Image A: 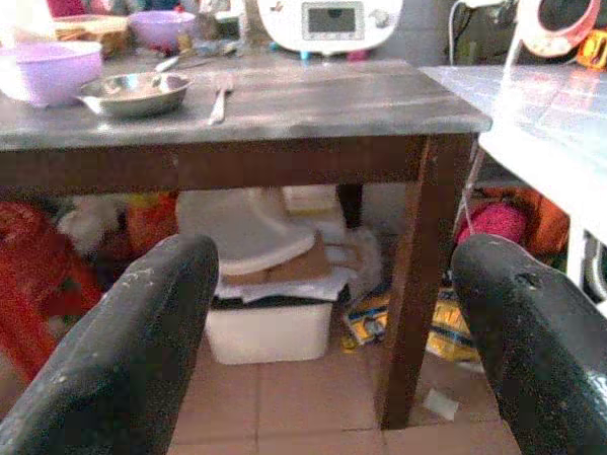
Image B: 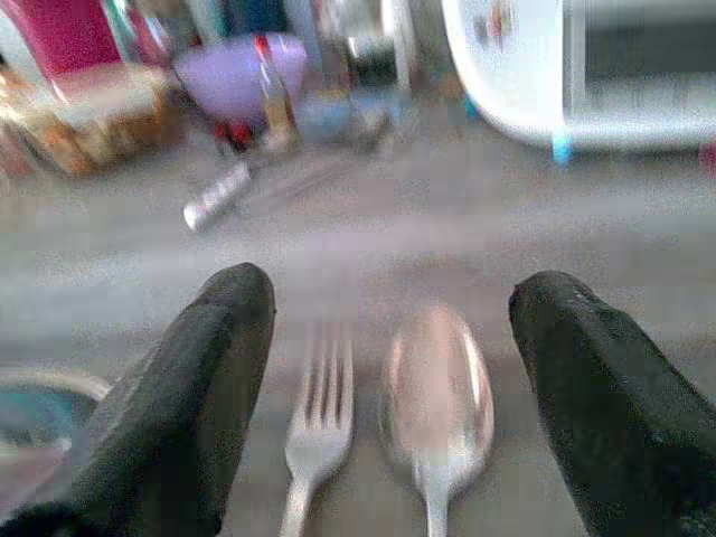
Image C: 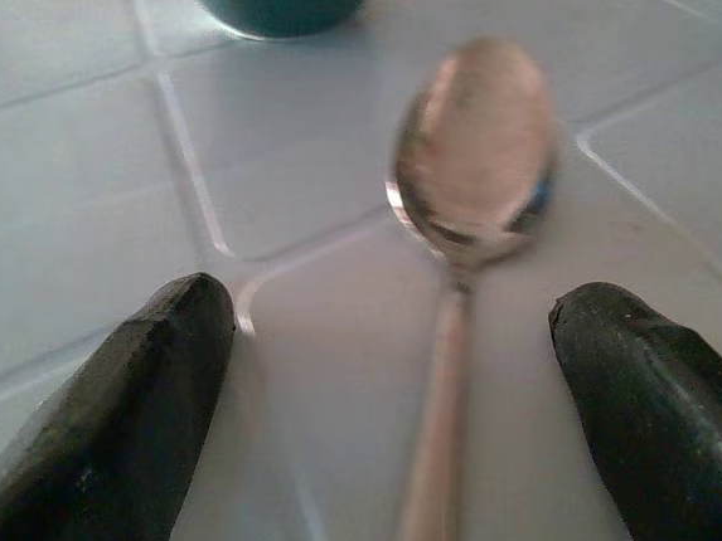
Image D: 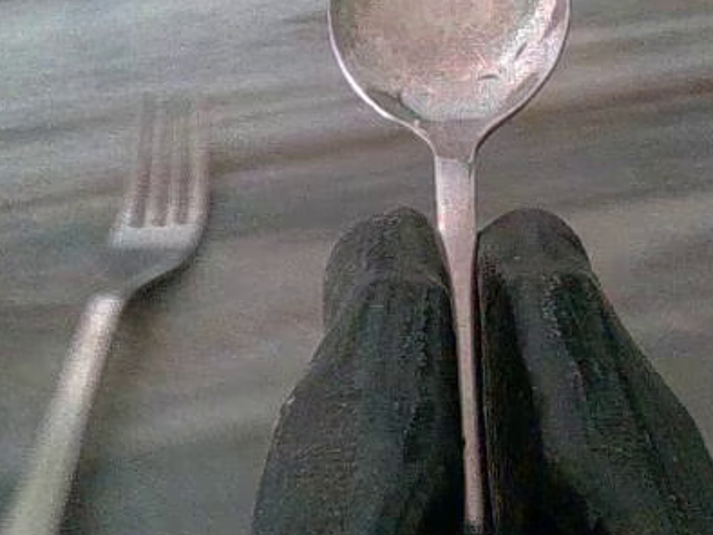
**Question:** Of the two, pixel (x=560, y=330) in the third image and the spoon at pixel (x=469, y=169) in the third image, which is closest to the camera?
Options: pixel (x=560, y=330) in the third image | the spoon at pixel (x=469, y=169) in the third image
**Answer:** pixel (x=560, y=330) in the third image

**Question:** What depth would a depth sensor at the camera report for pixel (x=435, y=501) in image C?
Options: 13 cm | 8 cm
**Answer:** 8 cm

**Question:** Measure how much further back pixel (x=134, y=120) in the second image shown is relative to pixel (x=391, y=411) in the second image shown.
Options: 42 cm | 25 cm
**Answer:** 25 cm

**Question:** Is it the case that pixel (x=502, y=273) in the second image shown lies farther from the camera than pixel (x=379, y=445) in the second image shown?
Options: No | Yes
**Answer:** Yes

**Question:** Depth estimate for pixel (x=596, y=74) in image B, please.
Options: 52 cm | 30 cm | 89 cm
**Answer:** 30 cm

